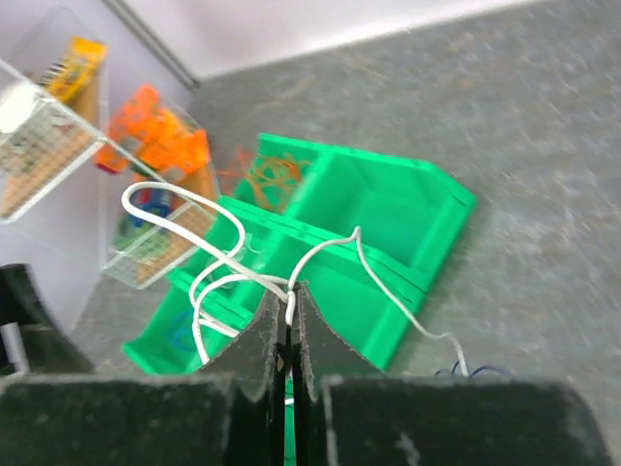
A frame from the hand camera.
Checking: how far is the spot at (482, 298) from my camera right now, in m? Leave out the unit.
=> 0.454
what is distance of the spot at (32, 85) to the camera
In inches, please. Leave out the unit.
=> 20.1
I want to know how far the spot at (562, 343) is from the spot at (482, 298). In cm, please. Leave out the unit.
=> 8.2
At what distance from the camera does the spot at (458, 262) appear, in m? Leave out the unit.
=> 0.486
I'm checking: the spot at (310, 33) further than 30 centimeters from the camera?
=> yep
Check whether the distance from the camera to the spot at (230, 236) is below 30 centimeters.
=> nope
